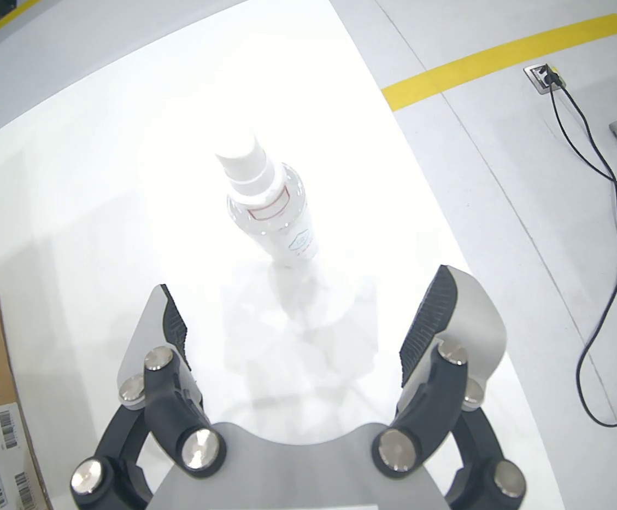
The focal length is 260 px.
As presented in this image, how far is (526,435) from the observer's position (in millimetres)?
183

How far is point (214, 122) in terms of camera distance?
240 mm

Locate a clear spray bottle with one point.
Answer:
(273, 210)

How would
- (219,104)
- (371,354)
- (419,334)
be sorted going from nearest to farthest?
(419,334), (371,354), (219,104)

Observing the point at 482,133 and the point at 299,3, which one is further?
the point at 482,133

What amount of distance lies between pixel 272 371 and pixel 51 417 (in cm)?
20.5

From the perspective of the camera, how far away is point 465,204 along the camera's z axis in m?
0.845

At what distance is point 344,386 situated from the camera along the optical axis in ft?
0.662

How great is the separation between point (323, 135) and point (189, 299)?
0.184 m

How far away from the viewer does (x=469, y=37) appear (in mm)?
941

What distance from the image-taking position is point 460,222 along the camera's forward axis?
32.97 inches

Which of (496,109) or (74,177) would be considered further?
(496,109)

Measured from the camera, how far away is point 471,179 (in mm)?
858

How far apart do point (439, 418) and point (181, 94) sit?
1.054 feet

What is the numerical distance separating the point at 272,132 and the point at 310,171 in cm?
5.3

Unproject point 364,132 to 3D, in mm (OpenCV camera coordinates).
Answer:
(50, -108, 233)

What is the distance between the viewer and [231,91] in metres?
0.253

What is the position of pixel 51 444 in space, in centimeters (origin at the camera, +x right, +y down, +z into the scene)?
(-22.7, 16.6, 21.6)
